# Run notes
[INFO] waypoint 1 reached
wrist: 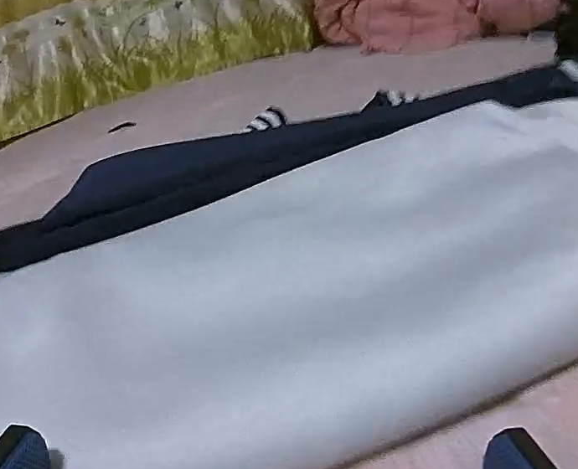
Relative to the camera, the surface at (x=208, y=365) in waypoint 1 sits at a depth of 12.6 centimeters.
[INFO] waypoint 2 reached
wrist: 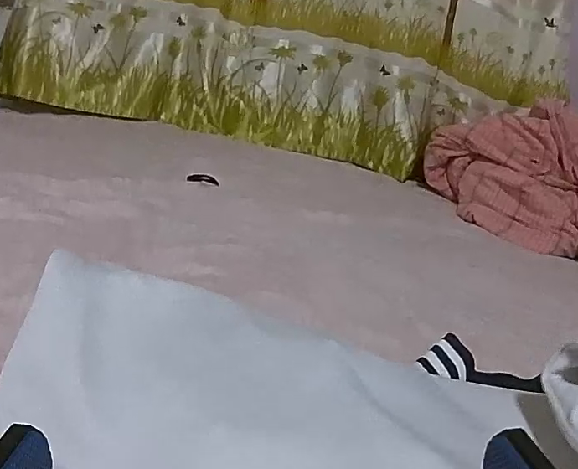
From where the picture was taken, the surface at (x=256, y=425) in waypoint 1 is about 10.7 centimeters away.
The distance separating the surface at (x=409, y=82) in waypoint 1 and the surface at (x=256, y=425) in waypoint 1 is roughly 62.0 centimeters.
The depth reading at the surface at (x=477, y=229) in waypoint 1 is 15.2 centimeters.
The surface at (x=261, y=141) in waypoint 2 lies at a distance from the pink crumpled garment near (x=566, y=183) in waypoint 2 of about 75.4 centimeters.
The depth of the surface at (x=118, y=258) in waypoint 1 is 18.0 centimeters.
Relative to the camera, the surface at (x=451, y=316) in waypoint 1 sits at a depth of 12.1 centimeters.
